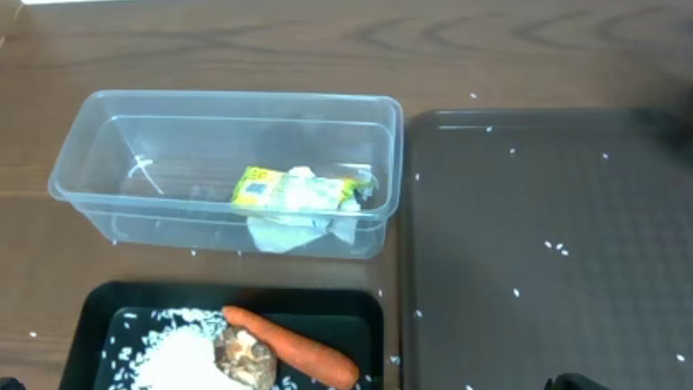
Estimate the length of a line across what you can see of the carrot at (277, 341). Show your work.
True size ≈ 13.0 cm
Edges: (225, 315), (356, 380)
Size in the image = √((356 − 225)² + (380 − 315)²) = 146 px
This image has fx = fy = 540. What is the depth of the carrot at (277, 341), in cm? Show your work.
Depth = focal length × true size / size in the image = 540 × 13.0 / 146 = 48.1 cm
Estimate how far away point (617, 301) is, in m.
0.47
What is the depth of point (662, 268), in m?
0.48
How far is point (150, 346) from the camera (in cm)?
49.9
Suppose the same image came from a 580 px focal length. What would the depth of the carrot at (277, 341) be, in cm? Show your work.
Depth = focal length × true size / size in the image = 580 × 13.0 / 146 = 51.6 cm
